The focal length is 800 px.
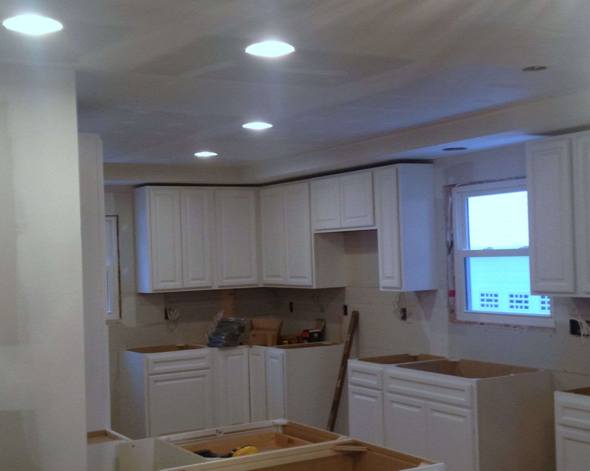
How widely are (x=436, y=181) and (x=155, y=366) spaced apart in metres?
2.63

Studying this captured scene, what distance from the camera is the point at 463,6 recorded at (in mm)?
2582

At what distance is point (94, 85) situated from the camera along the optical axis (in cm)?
351

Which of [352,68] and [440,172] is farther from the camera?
[440,172]

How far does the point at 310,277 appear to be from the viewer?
6480 mm

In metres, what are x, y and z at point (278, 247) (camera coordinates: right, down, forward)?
(-0.14, 0.10, 6.82)

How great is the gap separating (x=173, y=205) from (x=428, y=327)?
2342mm

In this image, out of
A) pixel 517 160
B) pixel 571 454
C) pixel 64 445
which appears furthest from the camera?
pixel 517 160

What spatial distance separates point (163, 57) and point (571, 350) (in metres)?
3.07

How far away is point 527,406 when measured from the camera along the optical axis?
4.83 metres

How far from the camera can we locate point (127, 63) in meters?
3.15

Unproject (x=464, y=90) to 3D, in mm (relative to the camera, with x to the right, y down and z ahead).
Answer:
(820, -701, 3929)

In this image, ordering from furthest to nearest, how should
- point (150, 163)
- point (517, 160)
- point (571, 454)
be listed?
1. point (150, 163)
2. point (517, 160)
3. point (571, 454)

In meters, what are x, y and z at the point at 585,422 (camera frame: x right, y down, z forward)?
(1.46, 0.94, 4.06)

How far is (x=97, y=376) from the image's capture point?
4.03 metres

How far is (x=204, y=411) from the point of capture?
654 cm

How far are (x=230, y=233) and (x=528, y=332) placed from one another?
9.16 ft

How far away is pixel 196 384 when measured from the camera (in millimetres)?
6532

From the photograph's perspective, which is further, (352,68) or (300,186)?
(300,186)

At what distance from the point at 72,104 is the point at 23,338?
3.19 feet

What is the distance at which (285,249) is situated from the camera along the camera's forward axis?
6.74 metres

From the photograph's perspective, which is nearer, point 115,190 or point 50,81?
point 50,81

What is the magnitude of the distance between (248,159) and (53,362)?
136 inches
